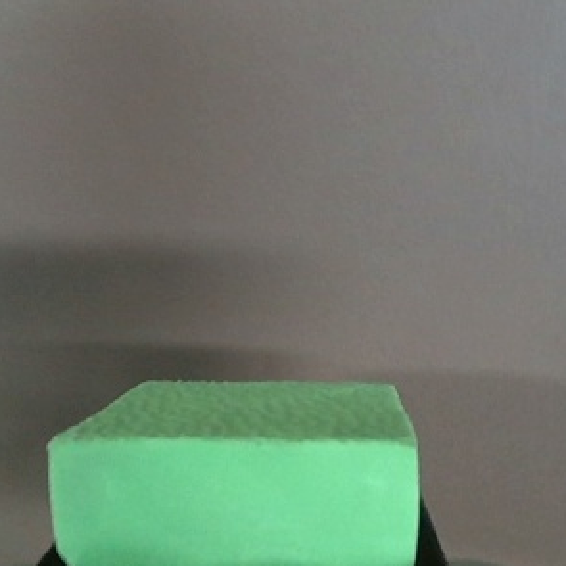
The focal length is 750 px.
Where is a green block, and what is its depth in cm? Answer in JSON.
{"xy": [236, 518], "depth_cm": 11.7}
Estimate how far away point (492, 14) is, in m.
0.26
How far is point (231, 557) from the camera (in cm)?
11.7
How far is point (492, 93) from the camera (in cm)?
25.8
